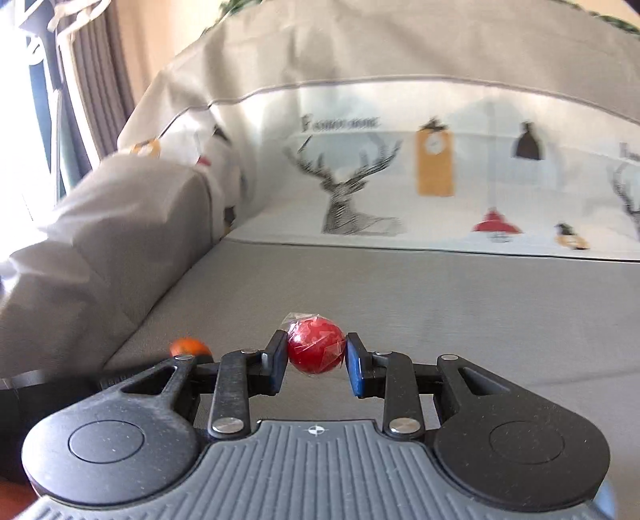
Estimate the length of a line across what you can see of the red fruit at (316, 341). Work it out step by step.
Real size ≈ 2.6 cm
Edge pixels: (316, 316), (316, 373)
Size in pixels = 373 - 316 = 57 px
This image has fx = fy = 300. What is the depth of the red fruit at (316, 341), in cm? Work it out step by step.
Depth = focal length × real size / size in pixels = 300 × 2.6 / 57 = 13.7 cm
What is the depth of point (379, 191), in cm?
47.9
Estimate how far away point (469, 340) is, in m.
0.270
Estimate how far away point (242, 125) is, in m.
0.489
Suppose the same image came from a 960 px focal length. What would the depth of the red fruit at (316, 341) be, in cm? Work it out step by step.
Depth = focal length × real size / size in pixels = 960 × 2.6 / 57 = 43.8 cm
